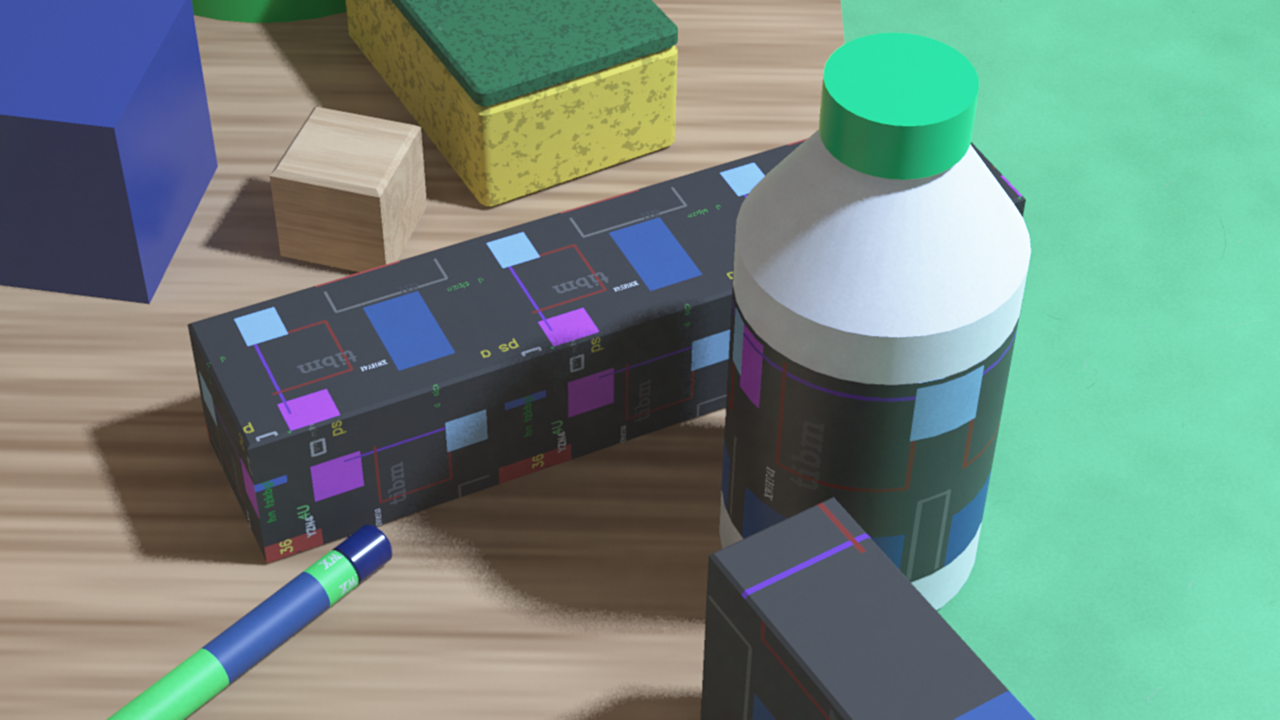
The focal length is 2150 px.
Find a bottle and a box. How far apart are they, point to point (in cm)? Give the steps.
Bottle: at (876, 316), depth ≈ 42.0 cm
Box: at (478, 358), depth ≈ 49.0 cm
Difference in the image plane ≈ 8.3 cm
Depth difference = 49.0 - 42.0 = 7.0 cm
Distance = √(difference in the image plane² + depth difference²) = √(8.3² + 7.0²) = 10.9 cm
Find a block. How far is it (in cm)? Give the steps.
Location: (349, 190)
Opposite edges: (334, 266), (362, 116)
Span in the image = √((362 - 334)² + (266 - 116)²) = 153 px
True span ≈ 4.0 cm
Depth = focal length · true span / span in the image = 2150 · 4.0 / 153 = 56.2 cm
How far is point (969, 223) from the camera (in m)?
0.42
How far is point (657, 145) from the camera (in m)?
0.60
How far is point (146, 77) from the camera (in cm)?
53.7
